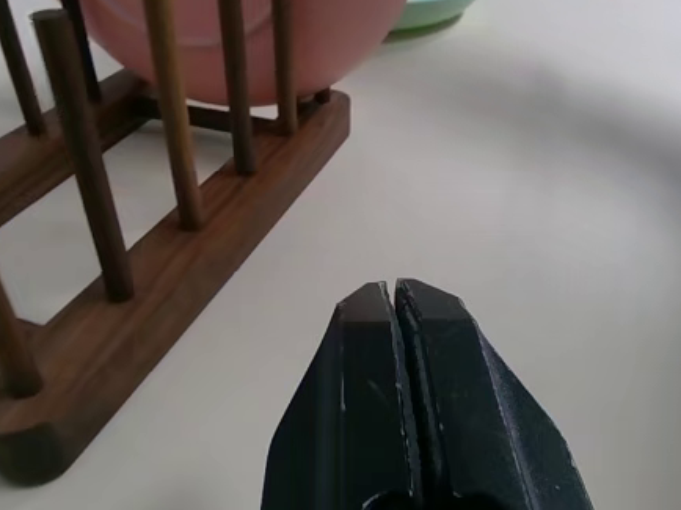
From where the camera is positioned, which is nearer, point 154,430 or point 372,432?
point 372,432

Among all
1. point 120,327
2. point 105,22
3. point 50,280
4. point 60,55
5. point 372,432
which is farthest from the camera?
point 105,22

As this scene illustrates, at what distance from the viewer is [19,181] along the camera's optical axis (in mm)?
247

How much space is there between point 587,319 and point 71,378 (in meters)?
0.16

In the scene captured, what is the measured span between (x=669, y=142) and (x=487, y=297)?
160mm

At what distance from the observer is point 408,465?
0.200 feet

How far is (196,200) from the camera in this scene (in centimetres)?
20.4

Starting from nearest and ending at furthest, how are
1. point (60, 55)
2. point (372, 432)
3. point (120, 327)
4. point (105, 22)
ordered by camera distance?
point (372, 432) → point (60, 55) → point (120, 327) → point (105, 22)

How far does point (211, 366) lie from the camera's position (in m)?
0.19

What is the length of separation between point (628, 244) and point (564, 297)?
1.81 inches

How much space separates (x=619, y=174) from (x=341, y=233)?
132 millimetres

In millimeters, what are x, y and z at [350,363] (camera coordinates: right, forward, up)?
(1, 73, -13)

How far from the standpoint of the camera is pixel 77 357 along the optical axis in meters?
0.16

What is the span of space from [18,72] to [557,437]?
260 millimetres

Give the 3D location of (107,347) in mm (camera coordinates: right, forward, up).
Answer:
(-64, 168, -25)

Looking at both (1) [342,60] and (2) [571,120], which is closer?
(1) [342,60]

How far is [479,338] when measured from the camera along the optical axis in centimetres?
7.8

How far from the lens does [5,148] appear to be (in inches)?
10.08

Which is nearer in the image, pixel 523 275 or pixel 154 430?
pixel 154 430

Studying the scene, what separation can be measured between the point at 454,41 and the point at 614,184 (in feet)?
0.60

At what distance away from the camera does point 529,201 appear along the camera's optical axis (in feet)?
0.85

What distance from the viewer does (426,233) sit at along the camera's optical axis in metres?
0.24

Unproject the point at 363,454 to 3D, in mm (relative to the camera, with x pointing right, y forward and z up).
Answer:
(2, 62, -20)
